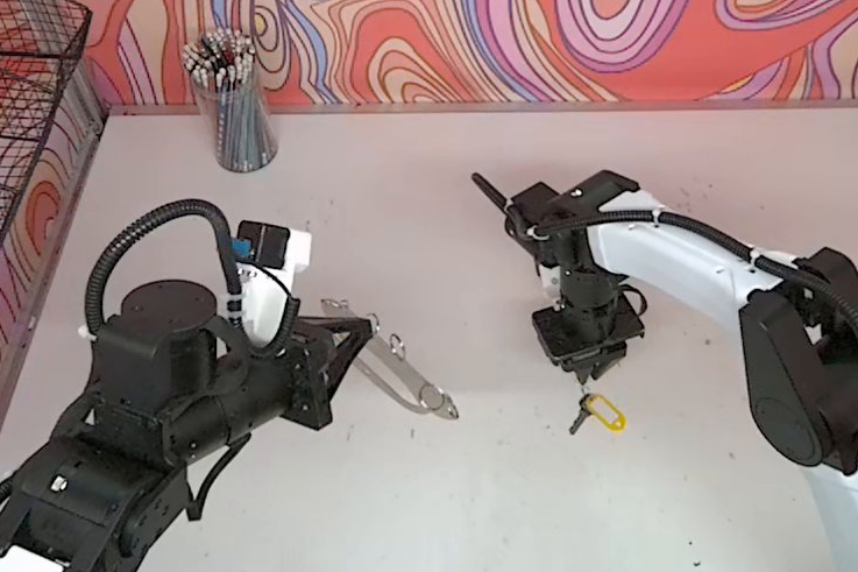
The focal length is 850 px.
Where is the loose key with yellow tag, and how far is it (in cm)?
(596, 408), 94.5 cm
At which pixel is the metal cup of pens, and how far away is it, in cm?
(221, 66), 104.0 cm
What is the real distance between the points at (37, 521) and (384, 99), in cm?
86.9
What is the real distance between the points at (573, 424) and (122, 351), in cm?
56.4
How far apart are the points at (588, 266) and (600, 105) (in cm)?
58.0
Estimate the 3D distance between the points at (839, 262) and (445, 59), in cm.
73.5
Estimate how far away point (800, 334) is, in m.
0.571
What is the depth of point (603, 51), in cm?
122.6
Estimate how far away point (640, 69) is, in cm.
124.5
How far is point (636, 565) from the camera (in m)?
0.839
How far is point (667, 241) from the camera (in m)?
0.669
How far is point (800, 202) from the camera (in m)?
1.140
